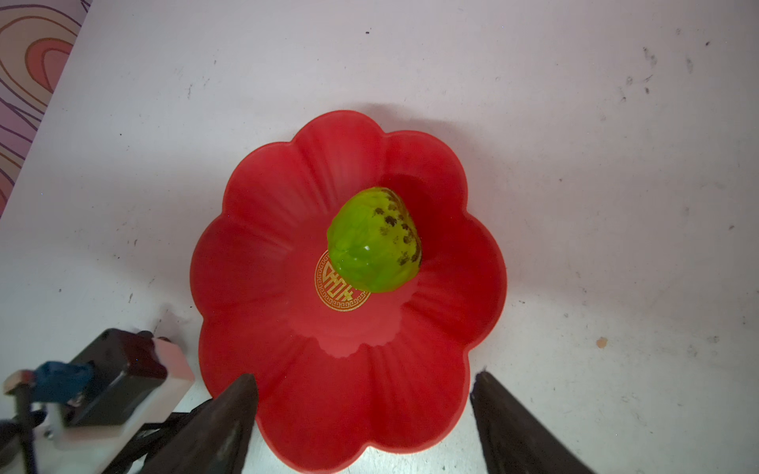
- How much do the fingers need to go left or right to get in line with the lumpy green fruit? Reply in plain English.
- About 0.8 cm right, I think.
- Find the distance between the lumpy green fruit and the camera. Reply in plain English.
- About 17.4 cm.
- Gripper needs to go left or right to reach the gold emblem? Reply in plain English.
- Left, I think.
- How much up-down offset separates the lumpy green fruit from the TCP's approach line in the tool frame? Reply in plain English.
- Nudge it 0.7 cm up.
- How far must I push the gripper forward so the fingertips line up with the gold emblem? Reply in plain English.
- It's 14.0 cm.
